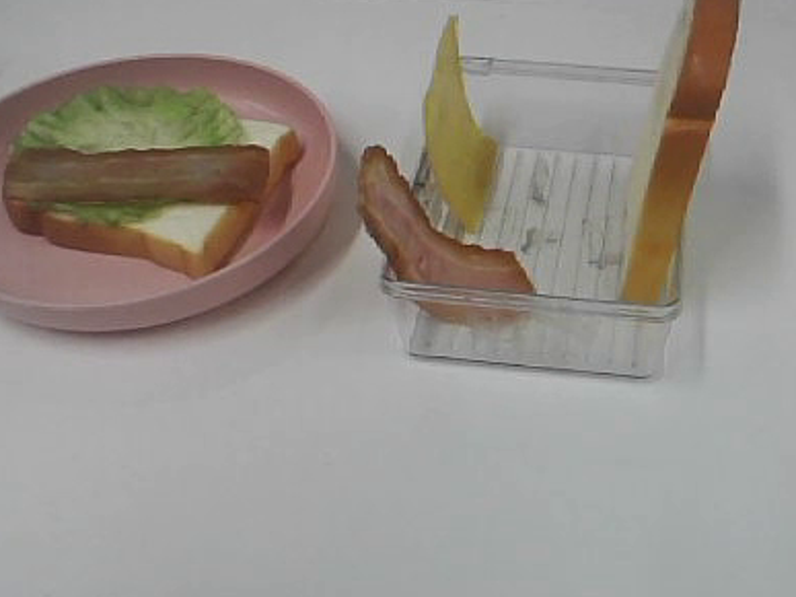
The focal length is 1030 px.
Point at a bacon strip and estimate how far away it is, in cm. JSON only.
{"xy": [216, 176], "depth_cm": 51.9}
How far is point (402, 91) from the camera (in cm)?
62.7
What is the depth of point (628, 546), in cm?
41.8
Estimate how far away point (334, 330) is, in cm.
49.5
